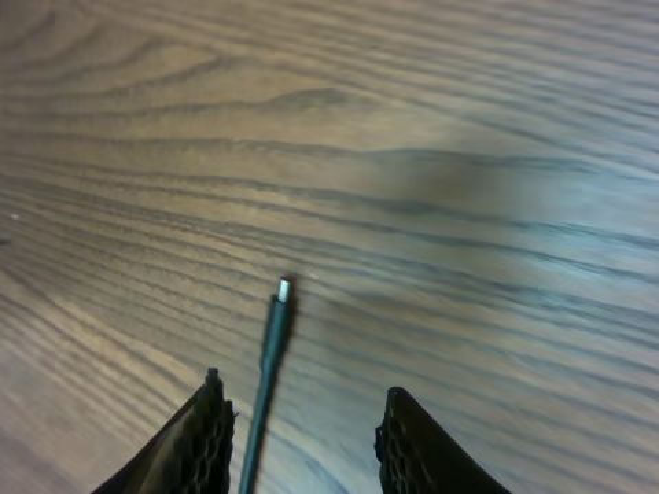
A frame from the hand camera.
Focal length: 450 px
| camera-to-surface at (x=507, y=284) distance | 14.1 centimetres |
| the surface at (x=273, y=347) distance from viewpoint | 16.3 centimetres |
| the surface at (x=658, y=144) distance to camera | 12.9 centimetres |
| the surface at (x=279, y=389) camera range | 16.3 centimetres |
| the surface at (x=8, y=380) range from camera | 20.3 centimetres |
| estimated 3D distance, the surface at (x=658, y=144) to the surface at (x=595, y=33) | 3.8 centimetres |
| distance to the surface at (x=209, y=146) minus distance to the surface at (x=595, y=33) | 3.8 centimetres |
